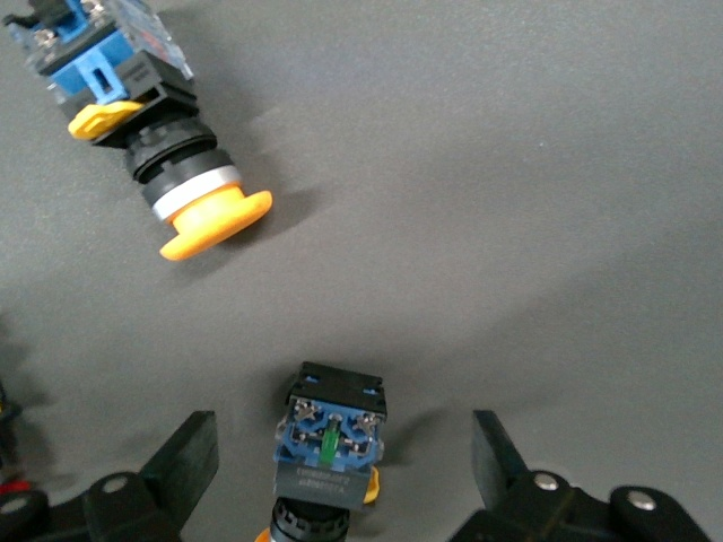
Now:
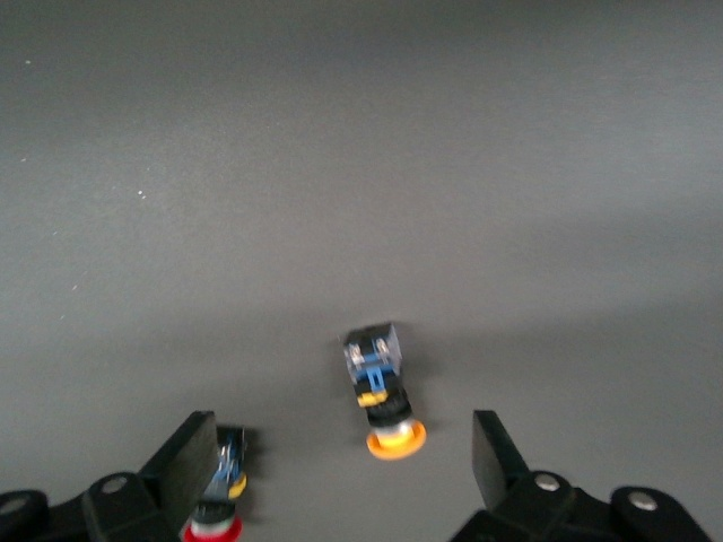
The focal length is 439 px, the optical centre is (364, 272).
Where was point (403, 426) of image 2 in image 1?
[213, 178]
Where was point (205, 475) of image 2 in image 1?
on the gripper
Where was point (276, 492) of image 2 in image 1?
[79, 418]
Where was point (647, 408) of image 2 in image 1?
[696, 37]
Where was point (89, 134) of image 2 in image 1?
out of view
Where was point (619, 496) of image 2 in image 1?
on the gripper
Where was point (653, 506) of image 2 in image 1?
on the gripper
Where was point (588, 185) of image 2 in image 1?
out of view
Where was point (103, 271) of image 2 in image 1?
out of view
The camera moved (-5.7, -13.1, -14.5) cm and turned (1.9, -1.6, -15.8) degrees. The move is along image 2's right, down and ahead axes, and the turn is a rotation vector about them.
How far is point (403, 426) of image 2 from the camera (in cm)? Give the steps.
Same point in image 1: (213, 178)
Lens distortion: small
Corrected for the turn = (213, 178) rotated by (-1.9, 1.6, 15.8) degrees = (256, 158)
Disparity in y = 158 − 426 = -268 px
Pixels from centre = 158 − 272 = -114 px
Depth = (focal length × move down − pixels from centre × move ahead) / disparity = (439 × (-13.1) − (-114) × (-14.5)) / (-268) = (-5750.9 − 1653) / (-268) = -7403.9 / (-268) = 27.6 cm
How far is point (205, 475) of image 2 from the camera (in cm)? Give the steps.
Same point in image 1: it moves with the camera, so can't triangulate
Depth ≈ 14.0 cm
